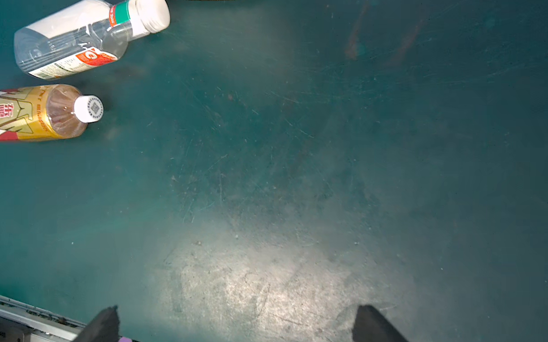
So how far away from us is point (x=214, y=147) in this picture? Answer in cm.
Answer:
34.2 cm.
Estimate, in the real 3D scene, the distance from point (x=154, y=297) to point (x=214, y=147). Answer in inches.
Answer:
7.4 in.
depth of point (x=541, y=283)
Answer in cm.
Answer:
28.3 cm.
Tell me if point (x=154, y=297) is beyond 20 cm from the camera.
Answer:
Yep.
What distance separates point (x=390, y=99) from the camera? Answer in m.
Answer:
0.303 m.
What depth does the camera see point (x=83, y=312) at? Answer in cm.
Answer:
38.5 cm.
